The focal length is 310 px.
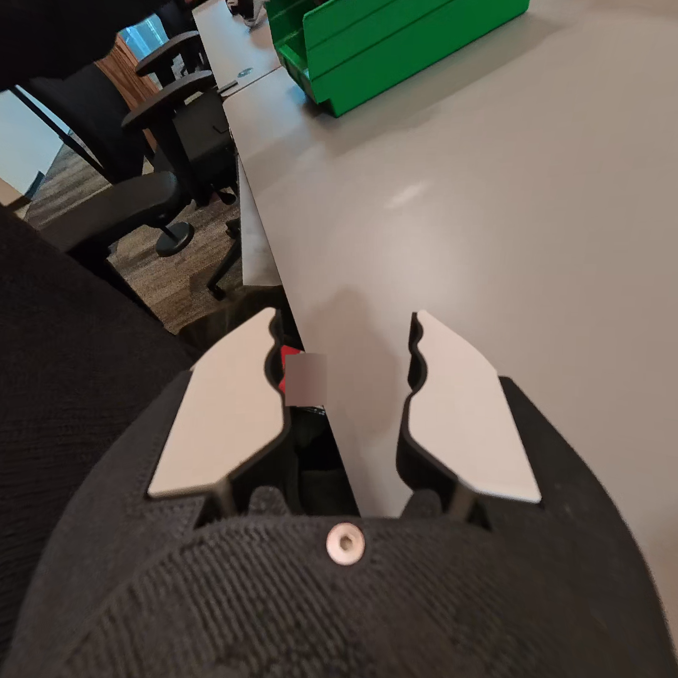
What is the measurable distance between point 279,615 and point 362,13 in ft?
1.506

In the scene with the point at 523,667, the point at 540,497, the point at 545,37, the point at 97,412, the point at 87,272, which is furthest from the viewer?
the point at 545,37

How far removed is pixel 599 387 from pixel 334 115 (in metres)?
0.410

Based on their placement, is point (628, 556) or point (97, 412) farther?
point (97, 412)

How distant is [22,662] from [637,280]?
26.4cm

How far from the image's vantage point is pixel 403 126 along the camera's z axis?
330mm

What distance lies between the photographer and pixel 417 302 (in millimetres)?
218

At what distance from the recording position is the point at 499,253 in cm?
21.4

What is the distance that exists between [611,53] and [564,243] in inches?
9.43

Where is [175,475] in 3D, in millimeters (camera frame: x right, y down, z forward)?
(-34, 28, 66)

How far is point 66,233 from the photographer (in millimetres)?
356

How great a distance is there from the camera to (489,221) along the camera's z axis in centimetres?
23.0

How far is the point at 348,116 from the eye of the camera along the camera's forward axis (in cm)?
38.1

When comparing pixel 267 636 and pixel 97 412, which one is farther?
pixel 97 412

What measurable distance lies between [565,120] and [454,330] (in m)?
0.224

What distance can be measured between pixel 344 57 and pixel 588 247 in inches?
12.96

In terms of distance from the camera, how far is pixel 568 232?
0.204 metres

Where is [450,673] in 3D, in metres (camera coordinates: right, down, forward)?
(0.014, 0.041, 0.040)

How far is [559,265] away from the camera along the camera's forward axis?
195 millimetres

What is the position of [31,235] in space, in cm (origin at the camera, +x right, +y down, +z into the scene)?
(-21.9, -7.5, 22.6)

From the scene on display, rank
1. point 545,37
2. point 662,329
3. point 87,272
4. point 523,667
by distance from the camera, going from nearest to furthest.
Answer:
point 523,667 < point 662,329 < point 87,272 < point 545,37

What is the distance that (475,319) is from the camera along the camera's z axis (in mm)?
197

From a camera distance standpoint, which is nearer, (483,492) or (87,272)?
(483,492)
